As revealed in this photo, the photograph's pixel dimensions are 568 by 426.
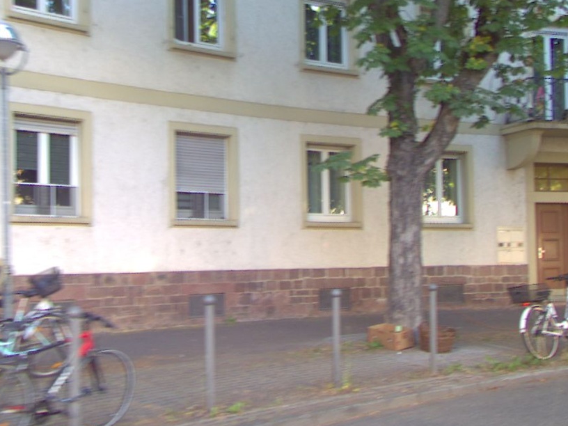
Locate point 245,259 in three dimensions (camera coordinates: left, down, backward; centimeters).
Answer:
(74, 83, -1294)

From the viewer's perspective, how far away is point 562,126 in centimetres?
1643

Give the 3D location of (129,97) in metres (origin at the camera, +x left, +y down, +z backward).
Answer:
(2.62, -1.88, -11.47)

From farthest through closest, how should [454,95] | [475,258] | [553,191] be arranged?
1. [553,191]
2. [475,258]
3. [454,95]

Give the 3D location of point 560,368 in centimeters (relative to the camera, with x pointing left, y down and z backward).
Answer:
(-326, 181, -897)

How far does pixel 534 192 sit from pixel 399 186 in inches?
290

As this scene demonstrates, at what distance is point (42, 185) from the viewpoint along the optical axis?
10544mm

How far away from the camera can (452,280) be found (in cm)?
1568

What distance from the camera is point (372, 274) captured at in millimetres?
14597

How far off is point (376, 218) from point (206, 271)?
4.19 metres

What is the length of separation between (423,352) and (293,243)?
4.48 meters

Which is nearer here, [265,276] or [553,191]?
[265,276]

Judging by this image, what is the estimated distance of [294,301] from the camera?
1345 centimetres

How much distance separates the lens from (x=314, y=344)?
10.0 m

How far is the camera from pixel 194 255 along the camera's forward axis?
1222cm

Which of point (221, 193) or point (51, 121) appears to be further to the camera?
point (221, 193)

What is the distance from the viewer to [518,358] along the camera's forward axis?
30.4 ft

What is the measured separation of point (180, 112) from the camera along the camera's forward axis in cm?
1211

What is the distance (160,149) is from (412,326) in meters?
4.98

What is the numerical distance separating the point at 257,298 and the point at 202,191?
2.20 metres

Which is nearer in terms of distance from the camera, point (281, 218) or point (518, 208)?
point (281, 218)

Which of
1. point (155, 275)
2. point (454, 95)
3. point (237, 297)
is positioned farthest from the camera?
point (237, 297)

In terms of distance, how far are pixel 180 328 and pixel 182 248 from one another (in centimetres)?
144
